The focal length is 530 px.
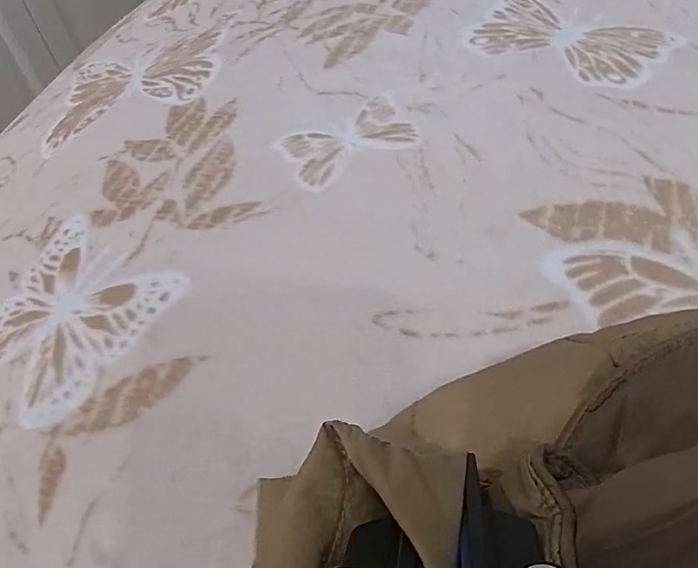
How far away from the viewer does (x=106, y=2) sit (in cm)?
105.0

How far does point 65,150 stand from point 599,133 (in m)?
0.313

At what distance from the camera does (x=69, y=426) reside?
0.587 feet

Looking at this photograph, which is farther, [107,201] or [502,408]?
[107,201]

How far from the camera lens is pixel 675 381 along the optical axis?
11.9cm

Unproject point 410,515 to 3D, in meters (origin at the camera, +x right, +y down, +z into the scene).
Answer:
(0.010, 0.041, 0.090)

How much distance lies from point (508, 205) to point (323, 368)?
0.094 meters

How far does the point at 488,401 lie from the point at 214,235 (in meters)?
0.137

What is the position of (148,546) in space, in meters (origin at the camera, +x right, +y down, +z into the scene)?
(-0.065, 0.078, 0.144)

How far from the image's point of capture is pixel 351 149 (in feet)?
0.780

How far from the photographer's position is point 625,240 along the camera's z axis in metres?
0.177

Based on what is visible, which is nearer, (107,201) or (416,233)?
(416,233)

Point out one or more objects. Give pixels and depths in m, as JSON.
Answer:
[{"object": "butterfly bedspread", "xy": [350, 107], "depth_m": 0.260}]

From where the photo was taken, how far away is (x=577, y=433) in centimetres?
12.3

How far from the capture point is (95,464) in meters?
0.166

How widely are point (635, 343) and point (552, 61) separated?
18.6 cm

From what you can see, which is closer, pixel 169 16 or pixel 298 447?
pixel 298 447

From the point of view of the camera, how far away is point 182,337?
192 mm
